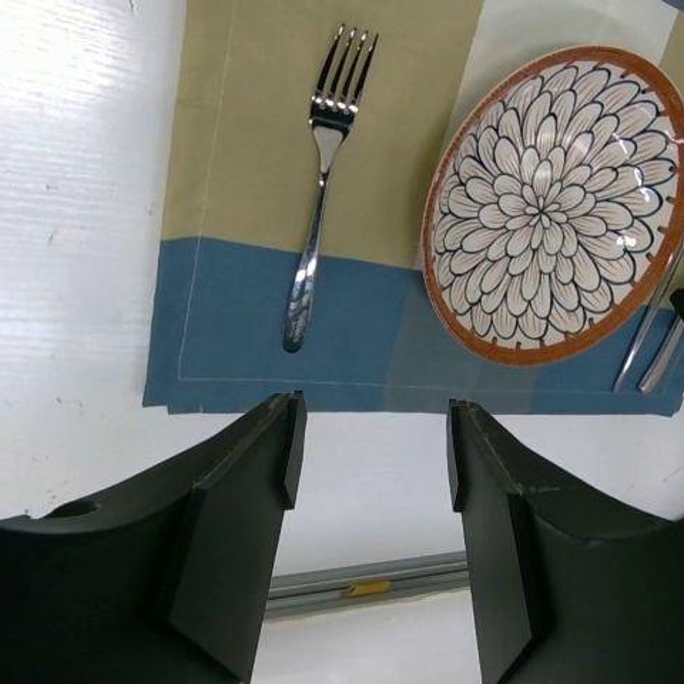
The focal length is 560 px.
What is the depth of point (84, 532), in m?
0.056
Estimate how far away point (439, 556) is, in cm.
52.9
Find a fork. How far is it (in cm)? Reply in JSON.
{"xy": [332, 106], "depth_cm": 30.4}
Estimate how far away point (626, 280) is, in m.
0.415
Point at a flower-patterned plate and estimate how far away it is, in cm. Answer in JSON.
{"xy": [557, 214], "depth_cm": 38.9}
